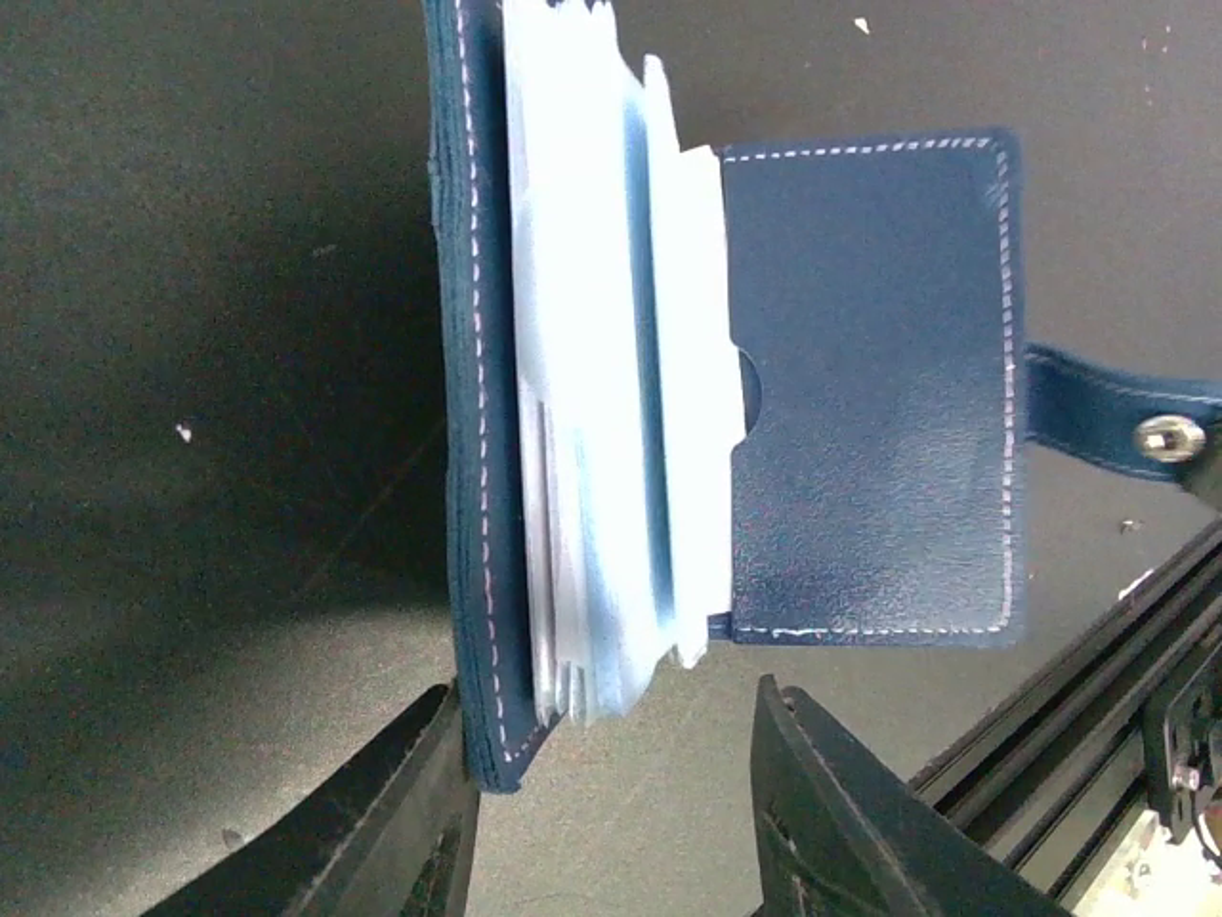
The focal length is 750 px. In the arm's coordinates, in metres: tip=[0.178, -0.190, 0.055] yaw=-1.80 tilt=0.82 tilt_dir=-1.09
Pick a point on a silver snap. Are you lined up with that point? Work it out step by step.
Silver snap: pixel (1169, 438)
Spot straight below the gripper: (444, 660)
Offset right in the image: about 0.102 m
Offset up in the image: about 0.040 m
Image right, in the arm's axes = (cos(yaw), sin(yaw)) = (cos(-1.80), sin(-1.80)) = (-0.227, -0.974)
Image up, in the arm's axes = (-sin(yaw), cos(yaw)) = (0.974, -0.227)
Move = offset right * image right + offset up * image up = 0.102 * (-0.227, -0.974) + 0.040 * (0.974, -0.227) = (0.016, -0.108) m
New position = tip + move = (0.178, -0.190) + (0.016, -0.108) = (0.194, -0.298) m
Length of the move = sqrt(0.016^2 + (-0.108)^2) = 0.109 m
Lined up (within 0.02 m)? 0.109 >= 0.02, so no
